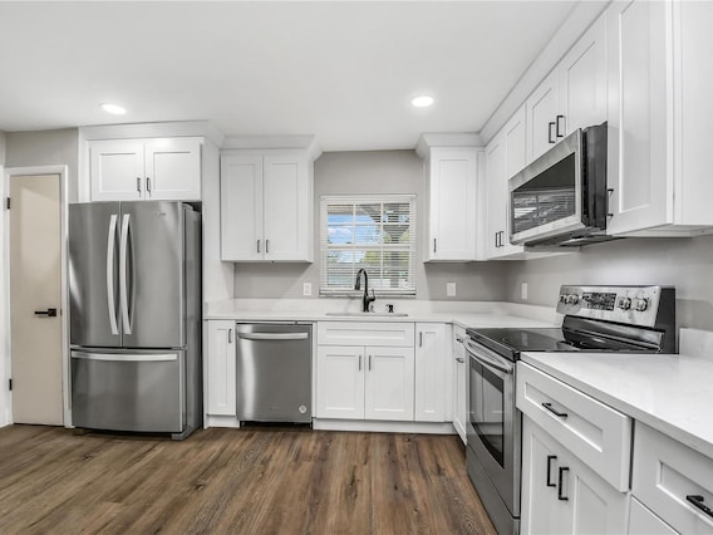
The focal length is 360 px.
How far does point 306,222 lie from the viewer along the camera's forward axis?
3.22 meters

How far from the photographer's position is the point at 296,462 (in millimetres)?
2411

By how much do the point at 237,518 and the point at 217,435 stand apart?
1.11 meters

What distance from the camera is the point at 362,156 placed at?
11.5ft

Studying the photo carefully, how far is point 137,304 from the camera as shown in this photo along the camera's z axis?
277 centimetres

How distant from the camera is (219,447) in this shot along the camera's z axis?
264 cm

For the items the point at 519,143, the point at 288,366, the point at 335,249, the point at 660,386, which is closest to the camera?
the point at 660,386

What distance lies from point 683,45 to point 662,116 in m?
0.22

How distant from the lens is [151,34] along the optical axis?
6.04 feet

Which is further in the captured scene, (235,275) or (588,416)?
(235,275)

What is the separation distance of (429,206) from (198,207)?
2.01 m

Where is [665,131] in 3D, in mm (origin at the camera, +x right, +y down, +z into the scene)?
(1007, -443, 1166)

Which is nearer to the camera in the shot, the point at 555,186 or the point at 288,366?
the point at 555,186

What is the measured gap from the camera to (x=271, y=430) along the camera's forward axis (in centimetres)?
294

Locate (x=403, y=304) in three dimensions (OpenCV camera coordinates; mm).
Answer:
(449, 356, 3438)

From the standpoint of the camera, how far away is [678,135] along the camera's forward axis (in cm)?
115

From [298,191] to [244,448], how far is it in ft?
6.91

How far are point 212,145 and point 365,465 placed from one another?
2796mm

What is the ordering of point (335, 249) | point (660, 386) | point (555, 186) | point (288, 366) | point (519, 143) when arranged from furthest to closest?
point (335, 249) → point (288, 366) → point (519, 143) → point (555, 186) → point (660, 386)

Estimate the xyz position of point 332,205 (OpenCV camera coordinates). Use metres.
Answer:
(-0.24, -0.61, 3.53)

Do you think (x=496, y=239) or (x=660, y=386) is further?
(x=496, y=239)

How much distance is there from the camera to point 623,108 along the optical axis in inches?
54.0

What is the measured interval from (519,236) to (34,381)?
3.97m
